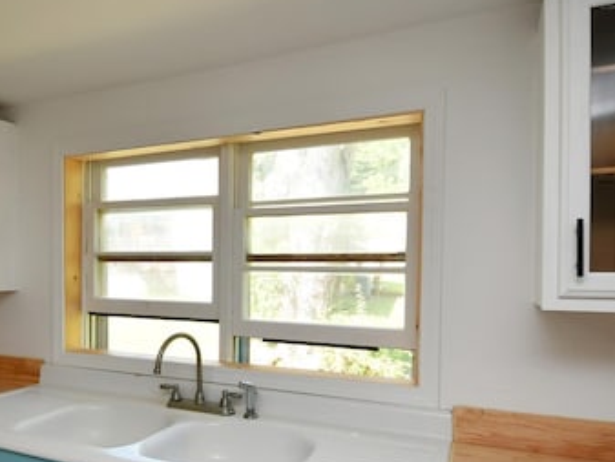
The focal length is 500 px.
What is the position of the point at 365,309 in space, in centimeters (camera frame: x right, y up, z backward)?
(20, -30, -190)

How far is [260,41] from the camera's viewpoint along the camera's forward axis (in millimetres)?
1804

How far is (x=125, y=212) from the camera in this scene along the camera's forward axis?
2263mm

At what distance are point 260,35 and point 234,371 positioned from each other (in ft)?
3.99

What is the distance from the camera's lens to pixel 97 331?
7.47ft

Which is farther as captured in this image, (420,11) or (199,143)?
(199,143)

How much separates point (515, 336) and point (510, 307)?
9cm

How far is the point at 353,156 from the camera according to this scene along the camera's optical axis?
1966mm

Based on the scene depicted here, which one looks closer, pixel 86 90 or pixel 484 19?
pixel 484 19

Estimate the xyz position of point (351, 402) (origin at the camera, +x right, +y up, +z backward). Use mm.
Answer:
(140, -594, -1724)

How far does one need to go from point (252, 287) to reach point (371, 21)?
1040 millimetres

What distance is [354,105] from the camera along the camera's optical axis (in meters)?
1.81

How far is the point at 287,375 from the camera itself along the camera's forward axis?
183 centimetres

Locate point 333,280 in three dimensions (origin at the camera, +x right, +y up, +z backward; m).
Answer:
(0.08, -0.20, -1.96)

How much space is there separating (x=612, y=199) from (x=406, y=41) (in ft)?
2.65

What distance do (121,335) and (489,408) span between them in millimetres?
1575

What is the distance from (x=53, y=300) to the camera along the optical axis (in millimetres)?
2149

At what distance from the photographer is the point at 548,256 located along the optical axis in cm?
140

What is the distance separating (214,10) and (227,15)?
5cm

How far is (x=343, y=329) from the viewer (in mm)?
1886
